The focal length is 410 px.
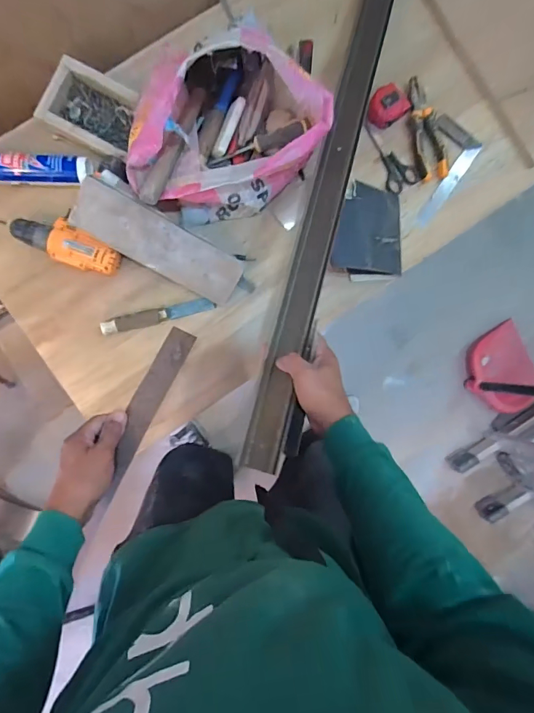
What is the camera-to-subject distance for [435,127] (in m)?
0.770

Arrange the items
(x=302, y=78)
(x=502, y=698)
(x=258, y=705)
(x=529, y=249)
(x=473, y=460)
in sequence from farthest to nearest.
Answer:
(x=529, y=249) → (x=473, y=460) → (x=302, y=78) → (x=502, y=698) → (x=258, y=705)

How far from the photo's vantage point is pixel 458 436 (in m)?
1.380

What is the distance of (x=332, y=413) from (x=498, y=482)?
3.687 feet

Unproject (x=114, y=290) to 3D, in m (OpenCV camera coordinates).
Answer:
(-0.290, -0.125, 0.789)

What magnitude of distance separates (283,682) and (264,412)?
0.352m

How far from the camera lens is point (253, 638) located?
259mm

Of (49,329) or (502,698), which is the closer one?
(502,698)

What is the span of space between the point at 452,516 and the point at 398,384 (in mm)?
470

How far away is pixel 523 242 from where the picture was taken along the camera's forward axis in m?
1.435

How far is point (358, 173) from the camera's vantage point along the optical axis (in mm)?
788

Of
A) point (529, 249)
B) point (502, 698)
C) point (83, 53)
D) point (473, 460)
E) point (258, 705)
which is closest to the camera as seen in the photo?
point (258, 705)

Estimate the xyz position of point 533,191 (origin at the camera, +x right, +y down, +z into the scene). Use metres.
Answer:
(0.888, -0.548, 1.380)

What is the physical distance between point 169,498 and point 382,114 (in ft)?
2.533

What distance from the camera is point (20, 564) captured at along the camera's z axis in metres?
0.407

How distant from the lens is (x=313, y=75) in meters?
0.772

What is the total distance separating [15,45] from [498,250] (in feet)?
4.888

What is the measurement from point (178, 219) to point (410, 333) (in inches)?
35.65

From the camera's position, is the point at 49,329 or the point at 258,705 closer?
the point at 258,705

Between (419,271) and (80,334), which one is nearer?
(80,334)

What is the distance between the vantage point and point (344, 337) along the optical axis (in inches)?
55.29

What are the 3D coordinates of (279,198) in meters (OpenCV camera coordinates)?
(0.024, -0.297, 0.780)

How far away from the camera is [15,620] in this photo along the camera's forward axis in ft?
1.259
